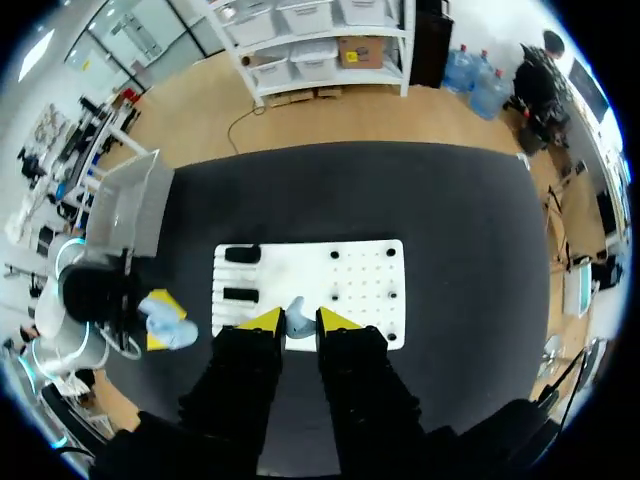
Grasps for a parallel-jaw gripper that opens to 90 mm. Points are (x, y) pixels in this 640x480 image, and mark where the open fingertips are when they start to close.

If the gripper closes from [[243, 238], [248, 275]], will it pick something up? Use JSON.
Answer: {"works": true}

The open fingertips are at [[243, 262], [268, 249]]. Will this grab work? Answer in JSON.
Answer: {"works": false, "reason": "finger_hits_object"}

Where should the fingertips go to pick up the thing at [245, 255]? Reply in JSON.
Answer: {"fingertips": [[247, 271], [248, 242]]}

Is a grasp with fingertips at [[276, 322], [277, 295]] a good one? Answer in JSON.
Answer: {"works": false, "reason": "misses"}

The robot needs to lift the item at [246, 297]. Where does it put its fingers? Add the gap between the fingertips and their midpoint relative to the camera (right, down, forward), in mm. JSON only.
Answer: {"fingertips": [[244, 307], [245, 281]], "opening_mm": 40, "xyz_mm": [-94, 92, 301]}

